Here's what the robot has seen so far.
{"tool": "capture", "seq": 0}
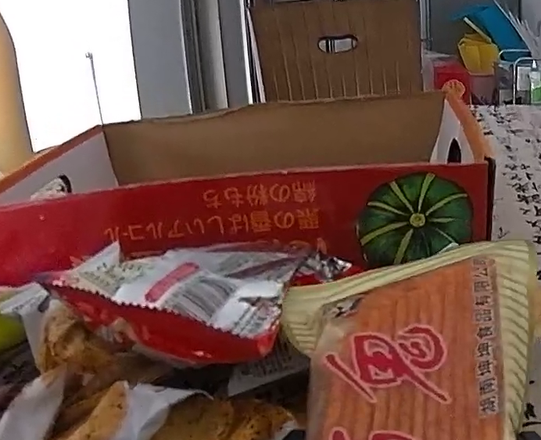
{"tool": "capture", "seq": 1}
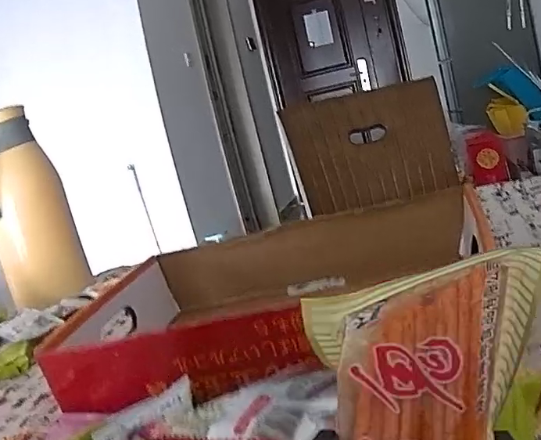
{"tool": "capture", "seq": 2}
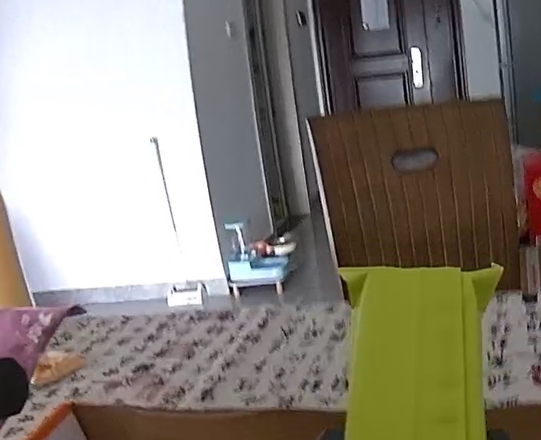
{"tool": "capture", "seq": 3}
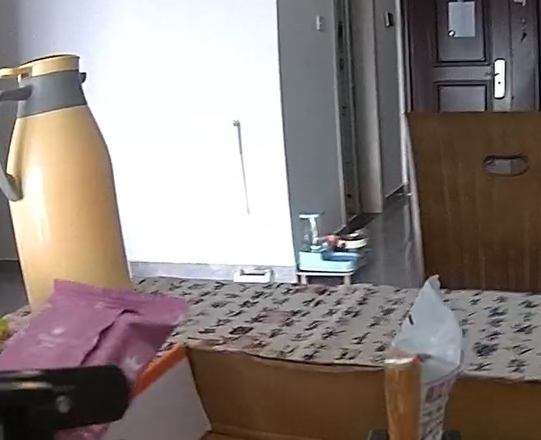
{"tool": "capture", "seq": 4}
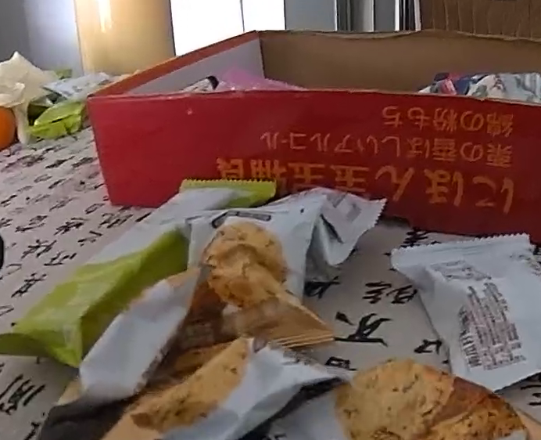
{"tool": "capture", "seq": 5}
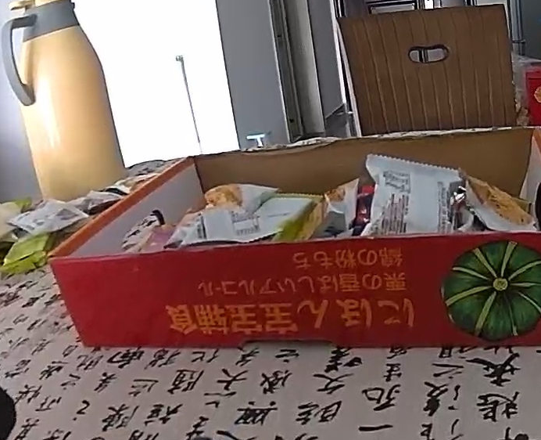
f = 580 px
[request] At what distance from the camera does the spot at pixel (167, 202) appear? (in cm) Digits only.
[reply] 52.9
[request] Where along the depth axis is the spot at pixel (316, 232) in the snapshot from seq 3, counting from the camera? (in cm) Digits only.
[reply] 312.1
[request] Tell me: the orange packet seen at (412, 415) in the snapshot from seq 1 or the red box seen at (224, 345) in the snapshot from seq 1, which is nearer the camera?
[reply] orange packet
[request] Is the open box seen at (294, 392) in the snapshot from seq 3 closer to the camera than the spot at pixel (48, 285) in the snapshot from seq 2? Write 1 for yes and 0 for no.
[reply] 1
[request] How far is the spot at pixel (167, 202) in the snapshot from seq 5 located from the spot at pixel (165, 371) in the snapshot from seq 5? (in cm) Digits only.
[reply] 20.9
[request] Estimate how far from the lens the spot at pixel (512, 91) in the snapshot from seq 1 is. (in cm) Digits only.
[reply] 268.4
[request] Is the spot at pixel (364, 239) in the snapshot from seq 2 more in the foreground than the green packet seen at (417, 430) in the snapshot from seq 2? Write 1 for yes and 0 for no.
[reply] 0
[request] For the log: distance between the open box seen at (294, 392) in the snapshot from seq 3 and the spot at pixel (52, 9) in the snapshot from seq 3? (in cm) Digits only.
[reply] 356.4
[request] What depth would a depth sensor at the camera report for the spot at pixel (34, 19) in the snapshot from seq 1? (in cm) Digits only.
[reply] 303.8
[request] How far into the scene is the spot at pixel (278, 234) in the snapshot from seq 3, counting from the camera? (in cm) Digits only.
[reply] 299.5
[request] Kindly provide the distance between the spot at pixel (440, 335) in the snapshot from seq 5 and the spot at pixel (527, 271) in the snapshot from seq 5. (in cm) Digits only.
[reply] 6.3
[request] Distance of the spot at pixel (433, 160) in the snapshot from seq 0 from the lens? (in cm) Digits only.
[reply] 49.1
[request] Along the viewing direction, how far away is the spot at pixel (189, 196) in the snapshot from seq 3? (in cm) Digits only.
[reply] 316.6
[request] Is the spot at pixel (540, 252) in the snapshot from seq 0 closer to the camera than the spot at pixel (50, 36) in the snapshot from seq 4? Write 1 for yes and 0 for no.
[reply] 1
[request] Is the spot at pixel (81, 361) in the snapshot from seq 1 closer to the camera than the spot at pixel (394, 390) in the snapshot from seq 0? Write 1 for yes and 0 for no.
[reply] 0
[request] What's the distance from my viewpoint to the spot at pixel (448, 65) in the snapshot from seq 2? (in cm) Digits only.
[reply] 445.2
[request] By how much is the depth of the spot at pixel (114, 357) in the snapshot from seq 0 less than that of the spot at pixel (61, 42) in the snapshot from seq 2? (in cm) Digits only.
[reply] 268.4
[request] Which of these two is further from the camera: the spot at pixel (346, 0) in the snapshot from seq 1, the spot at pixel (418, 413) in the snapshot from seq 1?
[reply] spot at pixel (346, 0) in the snapshot from seq 1
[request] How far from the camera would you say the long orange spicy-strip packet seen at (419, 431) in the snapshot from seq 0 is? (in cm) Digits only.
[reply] 12.1
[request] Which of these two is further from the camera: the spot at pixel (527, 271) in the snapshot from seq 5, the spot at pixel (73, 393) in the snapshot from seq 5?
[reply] spot at pixel (73, 393) in the snapshot from seq 5
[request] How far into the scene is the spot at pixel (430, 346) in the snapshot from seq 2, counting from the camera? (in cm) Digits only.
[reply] 13.8
